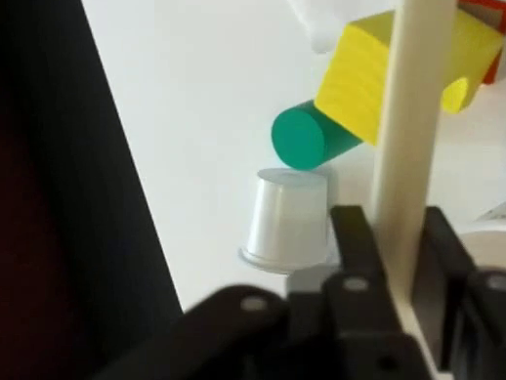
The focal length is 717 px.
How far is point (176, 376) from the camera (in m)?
0.101
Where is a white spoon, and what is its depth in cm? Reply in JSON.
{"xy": [417, 69], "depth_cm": 15.2}
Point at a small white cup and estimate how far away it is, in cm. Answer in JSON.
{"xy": [287, 219], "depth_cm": 37.7}
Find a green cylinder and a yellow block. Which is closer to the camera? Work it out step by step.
Green cylinder: at (301, 138), depth: about 31.7 cm
Yellow block: at (349, 77), depth: about 21.8 cm
Comparison: 21.8 < 31.7
Closer: yellow block
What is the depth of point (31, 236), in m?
1.109
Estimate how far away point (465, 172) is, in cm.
33.8
